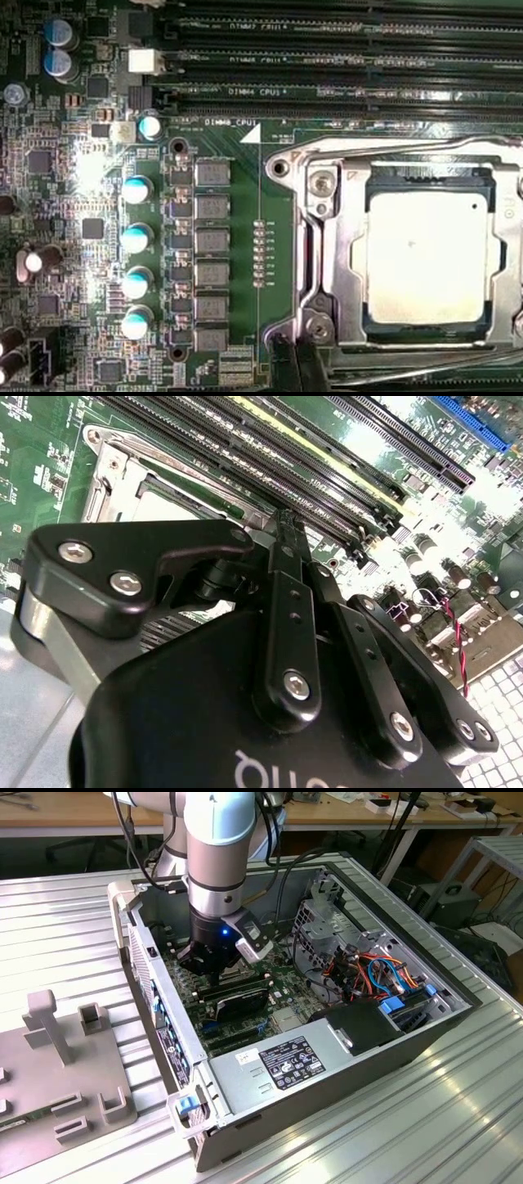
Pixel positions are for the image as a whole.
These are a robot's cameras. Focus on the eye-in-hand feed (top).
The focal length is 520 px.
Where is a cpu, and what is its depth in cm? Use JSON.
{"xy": [428, 253], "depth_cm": 16.6}
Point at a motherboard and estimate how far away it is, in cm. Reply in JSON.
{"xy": [21, 124], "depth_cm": 16.3}
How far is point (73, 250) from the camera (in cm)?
16.6
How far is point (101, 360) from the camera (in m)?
0.17
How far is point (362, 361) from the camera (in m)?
0.17
